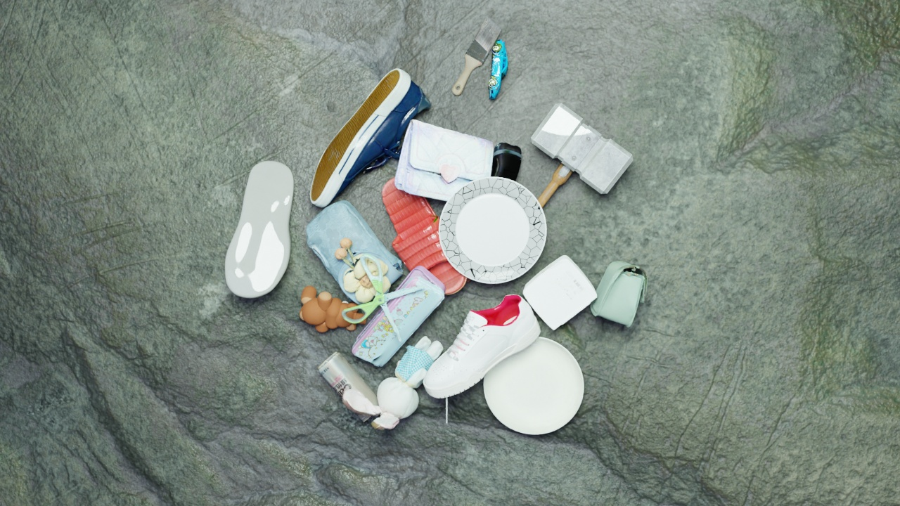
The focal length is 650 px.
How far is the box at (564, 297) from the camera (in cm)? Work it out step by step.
Endpoints: (534, 311), (584, 273)
Physical size ≈ 11.5 cm
Size in the image = √((584 − 534)² + (311 − 273)²) = 63 px
Distance from the camera = focal length × physical size ÷ size in the image = 650 × 11.5 ÷ 63 = 118.7 cm
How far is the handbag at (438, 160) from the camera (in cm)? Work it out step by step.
Endpoints: (400, 151), (490, 176)
Physical size ≈ 16.6 cm
Size in the image = √((490 − 400)² + (176 − 151)²) = 93 px
Distance from the camera = focal length × physical size ÷ size in the image = 650 × 16.6 ÷ 93 = 116.0 cm
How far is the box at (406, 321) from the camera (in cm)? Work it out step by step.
Endpoints: (434, 276), (360, 359)
Physical size ≈ 20.5 cm
Size in the image = √((434 − 360)² + (359 − 276)²) = 111 px
Distance from the camera = focal length × physical size ÷ size in the image = 650 × 20.5 ÷ 111 = 120.0 cm
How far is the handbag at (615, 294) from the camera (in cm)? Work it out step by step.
Endpoints: (630, 263), (610, 320)
Physical size ≈ 10.5 cm
Size in the image = √((630 − 610)² + (320 − 263)²) = 60 px
Distance from the camera = focal length × physical size ÷ size in the image = 650 × 10.5 ÷ 60 = 113.8 cm
